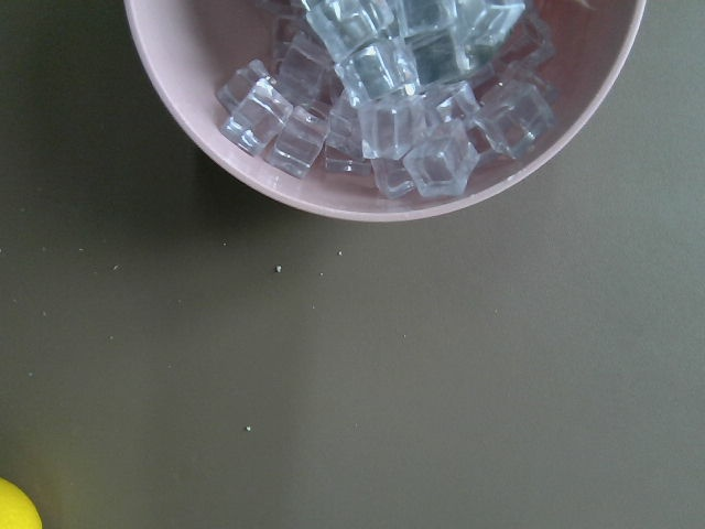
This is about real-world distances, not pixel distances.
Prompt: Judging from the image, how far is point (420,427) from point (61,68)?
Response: Estimated: 0.300m.

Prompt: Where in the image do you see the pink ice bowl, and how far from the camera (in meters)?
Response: (386,99), 0.209m

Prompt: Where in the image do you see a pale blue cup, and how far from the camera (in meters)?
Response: I don't see a pale blue cup.

